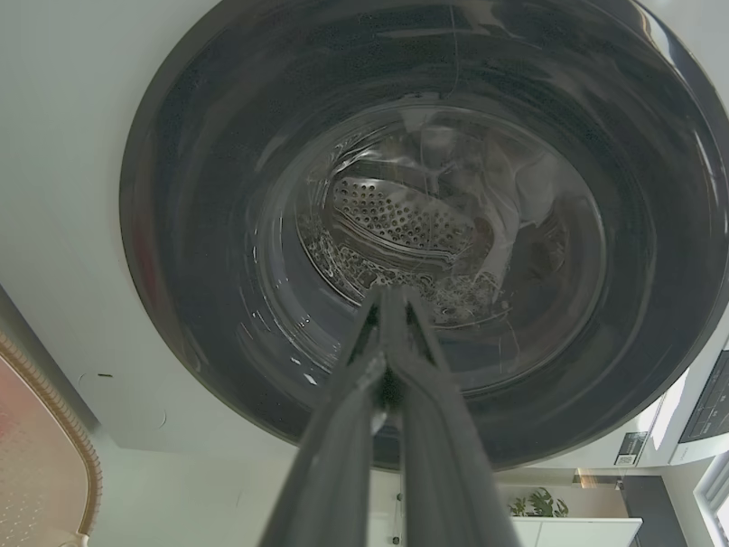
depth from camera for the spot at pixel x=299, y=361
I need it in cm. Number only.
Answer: 45.1
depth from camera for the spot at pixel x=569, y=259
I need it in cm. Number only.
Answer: 34.8
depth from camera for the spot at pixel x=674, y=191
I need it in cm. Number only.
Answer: 28.7
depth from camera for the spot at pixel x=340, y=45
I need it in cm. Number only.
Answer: 27.1
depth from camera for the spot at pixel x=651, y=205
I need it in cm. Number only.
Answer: 29.6
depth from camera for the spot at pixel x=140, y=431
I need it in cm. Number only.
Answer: 56.1
